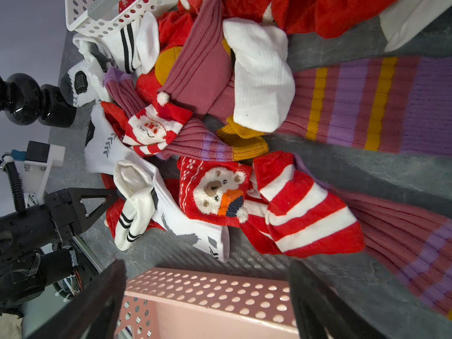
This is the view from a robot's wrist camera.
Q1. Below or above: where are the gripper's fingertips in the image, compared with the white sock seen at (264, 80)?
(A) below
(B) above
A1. (A)

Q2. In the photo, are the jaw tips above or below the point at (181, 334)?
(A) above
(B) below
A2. (A)

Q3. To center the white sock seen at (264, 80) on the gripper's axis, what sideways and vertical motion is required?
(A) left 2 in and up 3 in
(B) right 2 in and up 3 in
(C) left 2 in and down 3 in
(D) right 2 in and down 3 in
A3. (B)

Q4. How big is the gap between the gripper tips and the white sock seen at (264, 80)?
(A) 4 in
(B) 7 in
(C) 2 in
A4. (B)

